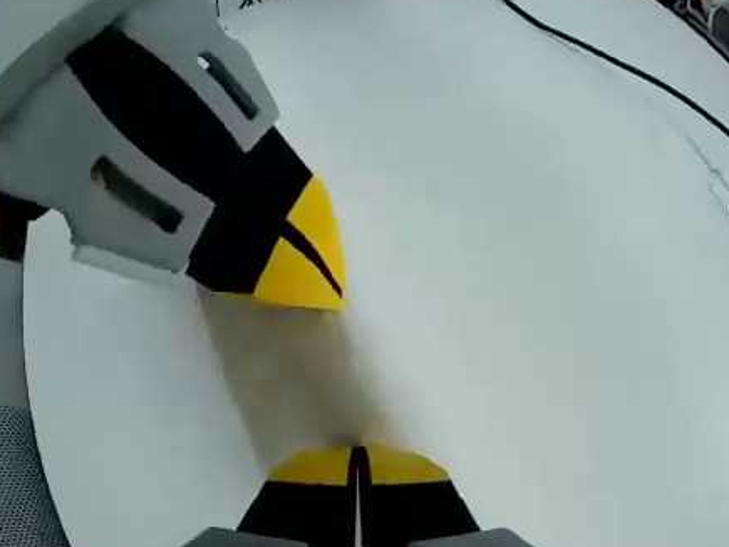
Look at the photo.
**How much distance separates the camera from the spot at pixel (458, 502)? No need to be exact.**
~7cm

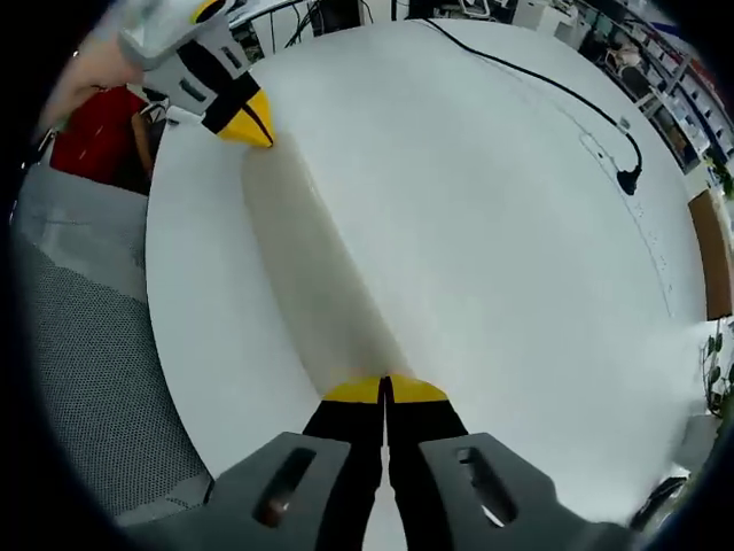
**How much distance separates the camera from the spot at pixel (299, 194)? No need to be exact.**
~19cm

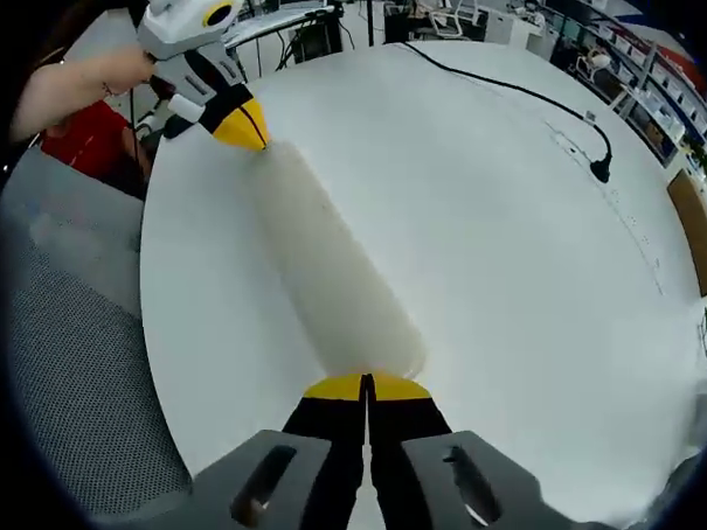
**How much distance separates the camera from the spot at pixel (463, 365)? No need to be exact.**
~15cm

